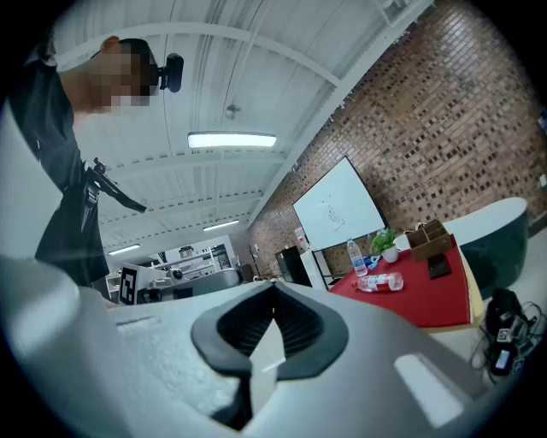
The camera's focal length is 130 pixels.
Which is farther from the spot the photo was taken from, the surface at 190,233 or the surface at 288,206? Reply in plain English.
Of the surface at 190,233 and the surface at 288,206, the camera is farther from the surface at 190,233.
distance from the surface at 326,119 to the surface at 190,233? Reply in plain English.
The distance separating the surface at 326,119 and the surface at 190,233 is roughly 524 centimeters.
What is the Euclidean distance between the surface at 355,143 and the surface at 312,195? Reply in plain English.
The 3D distance between the surface at 355,143 and the surface at 312,195 comes to 95 centimeters.
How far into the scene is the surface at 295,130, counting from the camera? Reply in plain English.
The camera sees the surface at 295,130 at a depth of 221 centimeters.
